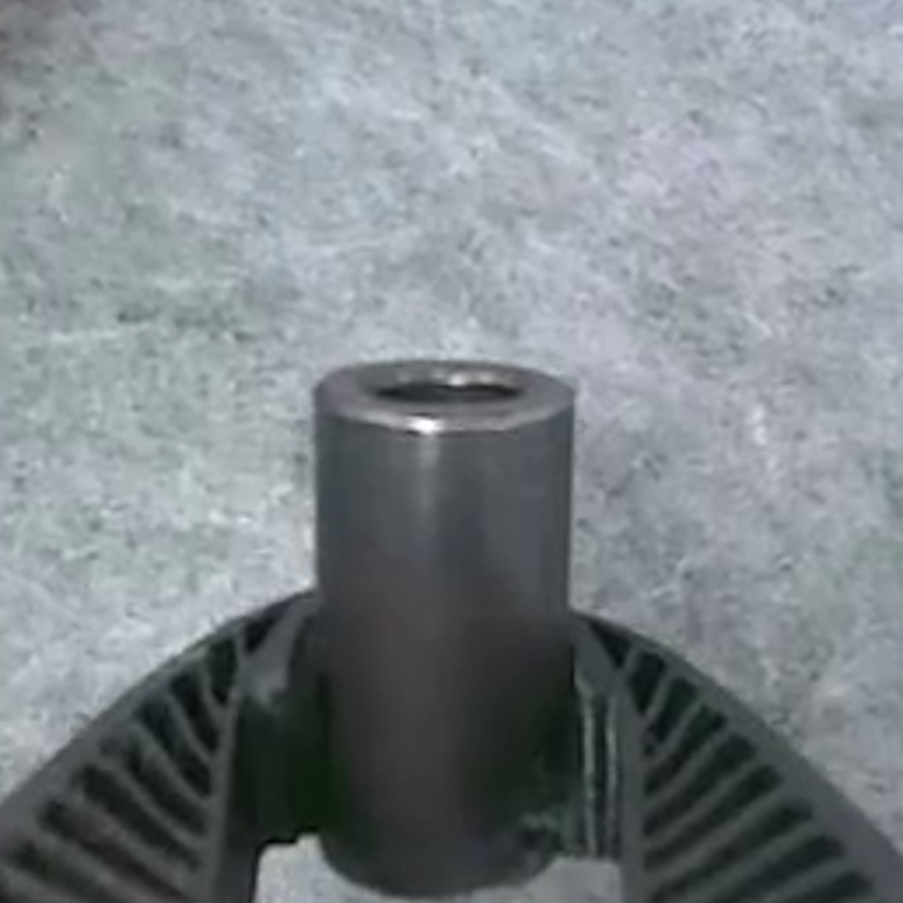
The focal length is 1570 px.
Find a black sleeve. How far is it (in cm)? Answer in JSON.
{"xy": [446, 565], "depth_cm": 11.2}
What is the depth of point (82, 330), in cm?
18.8
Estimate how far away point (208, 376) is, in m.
0.19
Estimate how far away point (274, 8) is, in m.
0.21
